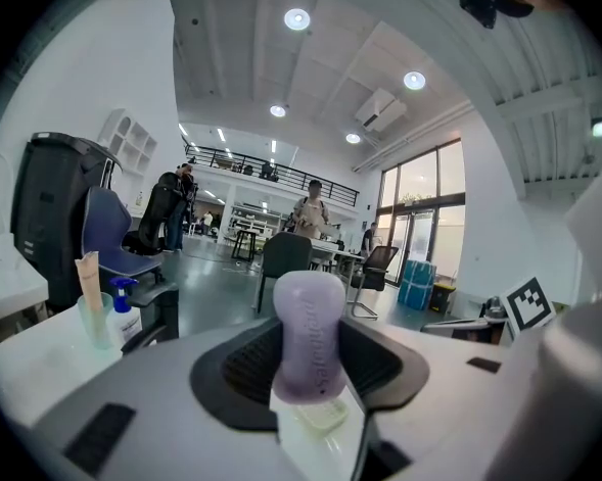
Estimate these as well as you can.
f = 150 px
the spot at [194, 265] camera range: 214.6cm
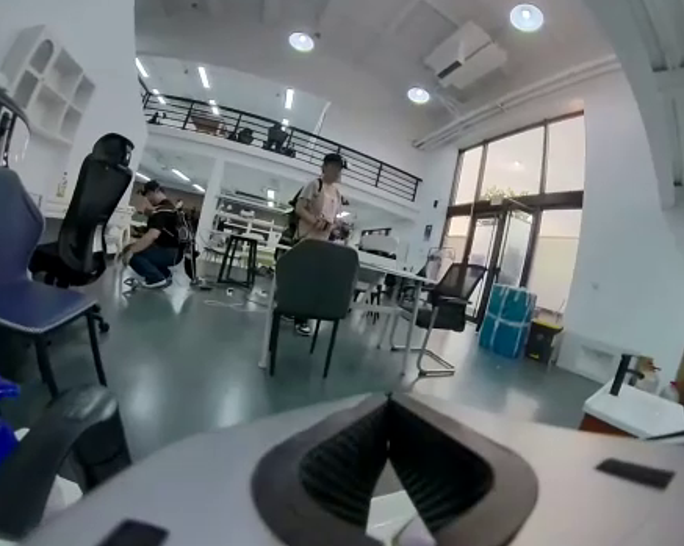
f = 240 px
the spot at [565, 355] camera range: 210.2cm
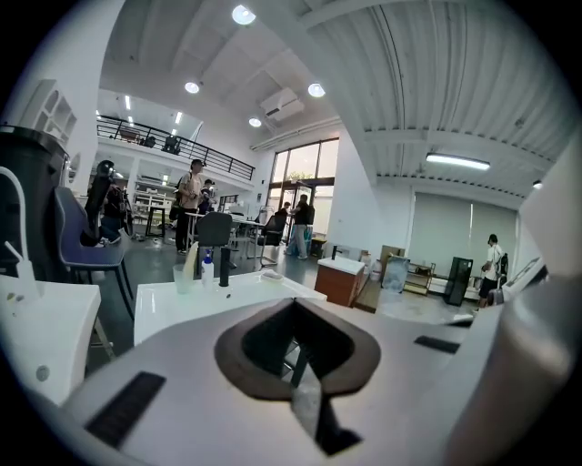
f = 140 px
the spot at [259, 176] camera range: 600.3cm
